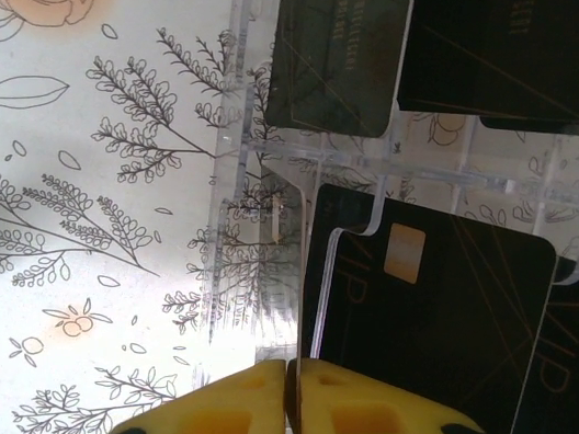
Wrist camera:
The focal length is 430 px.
Is pixel 233,198 less than 0.26 m away from where the picture was taken? Write 1 for yes and 0 for no.
=> 1
Say the depth of pixel 263,402. Answer in metres. Leave out the unit.
=> 0.071
Estimate the camera's range to pixel 364,43. Answer in metres. Leave out the unit.
=> 0.085
How far does pixel 420,19 lie from the point of view of this shot? Answer in metres. Leave out the unit.
=> 0.080
